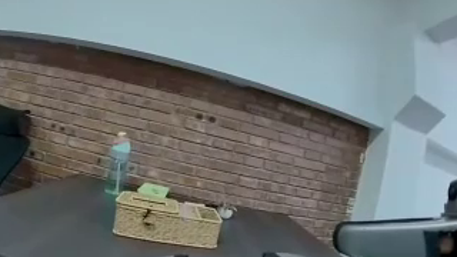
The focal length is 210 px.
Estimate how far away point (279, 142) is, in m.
1.260
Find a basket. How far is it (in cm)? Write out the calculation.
Position in the image: (143, 217)
Endpoints: (115, 211), (219, 231)
Size in pixels = √((219 − 115)² + (231 − 211)²) = 106 px
Actual size ≈ 30.7 cm
Depth = focal length × actual size ÷ size in pixels = 210 × 30.7 ÷ 106 = 60.8 cm
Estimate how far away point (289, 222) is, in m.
1.124
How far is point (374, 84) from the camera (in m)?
1.251
